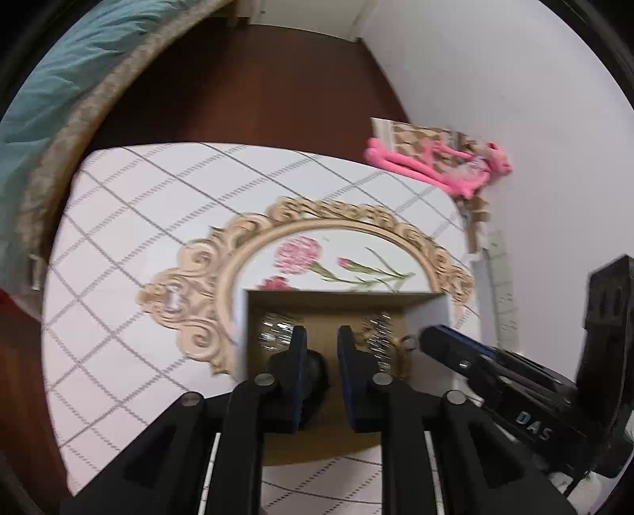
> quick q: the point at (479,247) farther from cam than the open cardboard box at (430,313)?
Yes
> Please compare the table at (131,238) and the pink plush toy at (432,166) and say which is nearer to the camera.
The table
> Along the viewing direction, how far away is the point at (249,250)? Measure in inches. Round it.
Approx. 9 in
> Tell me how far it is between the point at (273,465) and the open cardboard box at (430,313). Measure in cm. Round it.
Approx. 19 cm
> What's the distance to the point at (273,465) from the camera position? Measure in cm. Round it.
Approx. 12 cm
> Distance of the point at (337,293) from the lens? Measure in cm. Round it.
Approx. 17 cm
